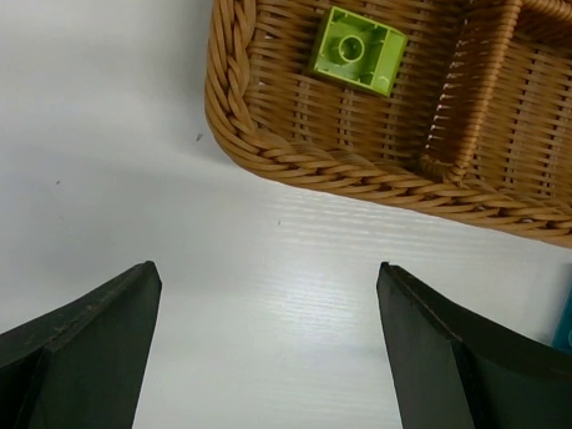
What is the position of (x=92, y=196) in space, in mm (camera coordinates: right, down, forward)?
(-107, -10, 271)

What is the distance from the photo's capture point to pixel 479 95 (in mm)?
223

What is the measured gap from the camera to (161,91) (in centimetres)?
26.2

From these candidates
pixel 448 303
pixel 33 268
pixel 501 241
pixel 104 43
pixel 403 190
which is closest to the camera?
pixel 448 303

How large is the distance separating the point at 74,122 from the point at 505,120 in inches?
9.58

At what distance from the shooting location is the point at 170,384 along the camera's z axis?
0.305 m

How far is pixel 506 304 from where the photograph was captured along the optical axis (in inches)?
12.68

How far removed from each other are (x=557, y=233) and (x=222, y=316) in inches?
7.55

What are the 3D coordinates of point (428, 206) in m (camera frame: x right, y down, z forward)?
(0.068, -0.004, 0.232)

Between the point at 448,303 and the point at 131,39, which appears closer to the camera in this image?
the point at 448,303

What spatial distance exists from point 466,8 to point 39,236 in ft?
0.871

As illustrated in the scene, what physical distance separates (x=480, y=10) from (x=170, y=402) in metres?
0.287

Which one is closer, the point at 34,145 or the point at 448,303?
the point at 448,303

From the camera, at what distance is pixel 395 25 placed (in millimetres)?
263

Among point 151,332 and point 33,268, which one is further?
point 33,268

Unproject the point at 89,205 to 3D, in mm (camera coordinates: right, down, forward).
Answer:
(-110, -5, 272)

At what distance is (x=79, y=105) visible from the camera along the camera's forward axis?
0.258 metres

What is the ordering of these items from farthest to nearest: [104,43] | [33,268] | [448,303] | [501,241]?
[501,241]
[33,268]
[104,43]
[448,303]

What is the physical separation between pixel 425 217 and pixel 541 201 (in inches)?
2.58

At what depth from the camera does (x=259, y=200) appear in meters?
0.283

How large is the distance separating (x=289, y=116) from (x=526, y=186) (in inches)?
5.99

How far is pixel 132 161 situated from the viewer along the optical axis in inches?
10.59

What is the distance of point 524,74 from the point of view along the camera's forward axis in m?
0.280
